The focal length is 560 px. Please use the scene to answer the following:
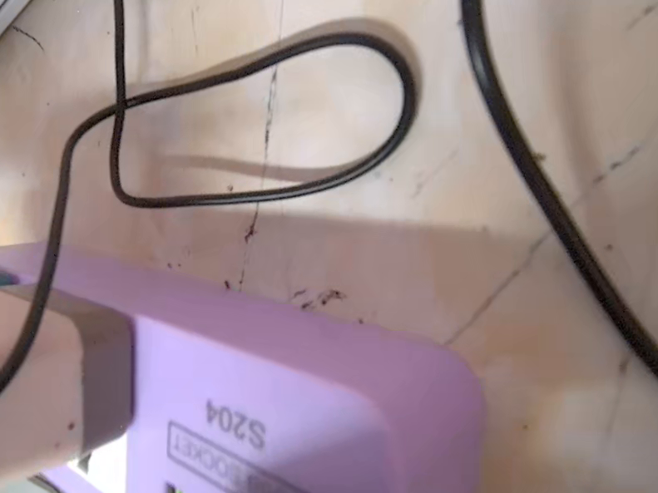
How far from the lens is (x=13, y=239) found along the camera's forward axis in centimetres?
19.3

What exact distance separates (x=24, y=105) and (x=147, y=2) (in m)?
0.072

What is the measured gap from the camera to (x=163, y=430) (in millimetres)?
104

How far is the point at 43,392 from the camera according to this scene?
0.091 m

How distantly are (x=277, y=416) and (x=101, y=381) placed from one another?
3.7 cm

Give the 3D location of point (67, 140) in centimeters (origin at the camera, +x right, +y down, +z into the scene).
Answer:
(-7.9, -3.0, 15.7)

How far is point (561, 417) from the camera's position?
0.325 ft

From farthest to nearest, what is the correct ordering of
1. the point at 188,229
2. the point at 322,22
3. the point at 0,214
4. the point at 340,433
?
1. the point at 0,214
2. the point at 188,229
3. the point at 322,22
4. the point at 340,433

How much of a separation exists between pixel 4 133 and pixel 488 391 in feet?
0.604

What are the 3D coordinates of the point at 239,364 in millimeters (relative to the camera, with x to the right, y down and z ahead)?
(-16, 19, 94)

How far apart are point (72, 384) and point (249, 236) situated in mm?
52

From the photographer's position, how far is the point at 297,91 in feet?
0.398

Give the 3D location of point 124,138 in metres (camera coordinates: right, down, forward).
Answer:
(-0.060, -0.029, 0.154)

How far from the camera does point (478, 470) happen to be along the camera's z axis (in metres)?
0.104

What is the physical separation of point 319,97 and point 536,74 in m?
0.041

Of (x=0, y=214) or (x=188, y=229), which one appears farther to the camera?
(x=0, y=214)

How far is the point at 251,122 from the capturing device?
12.8cm

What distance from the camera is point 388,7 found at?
10.9 centimetres

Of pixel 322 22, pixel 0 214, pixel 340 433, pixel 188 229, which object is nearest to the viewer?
pixel 340 433

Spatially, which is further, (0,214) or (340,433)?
(0,214)

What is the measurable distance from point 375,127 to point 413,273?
2.7 cm

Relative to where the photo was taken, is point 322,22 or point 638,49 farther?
point 322,22

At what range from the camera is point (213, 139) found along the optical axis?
0.135 metres
